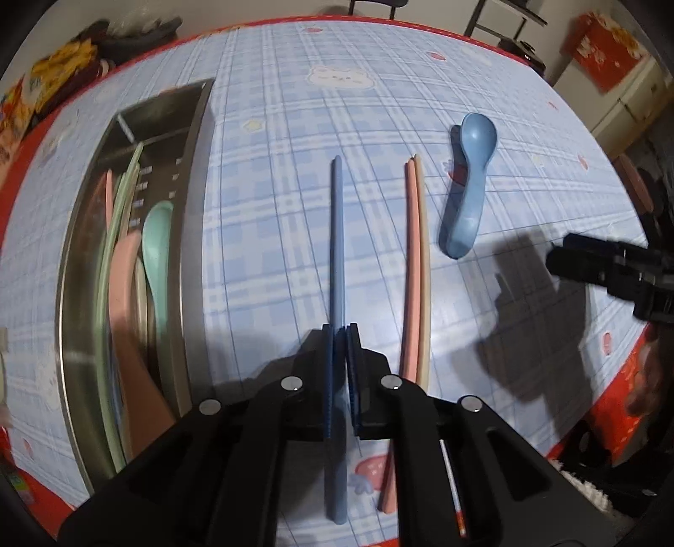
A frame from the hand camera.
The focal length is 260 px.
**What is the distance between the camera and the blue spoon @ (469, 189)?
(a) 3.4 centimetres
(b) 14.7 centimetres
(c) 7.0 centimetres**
b

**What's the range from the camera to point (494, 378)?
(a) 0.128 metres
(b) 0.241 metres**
a

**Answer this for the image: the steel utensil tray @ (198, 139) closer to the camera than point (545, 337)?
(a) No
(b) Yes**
b

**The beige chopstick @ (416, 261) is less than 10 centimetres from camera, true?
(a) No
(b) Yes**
a

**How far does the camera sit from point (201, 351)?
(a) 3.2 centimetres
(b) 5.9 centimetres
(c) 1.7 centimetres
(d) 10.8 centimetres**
d

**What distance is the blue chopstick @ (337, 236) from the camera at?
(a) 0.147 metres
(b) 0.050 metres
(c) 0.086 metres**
a

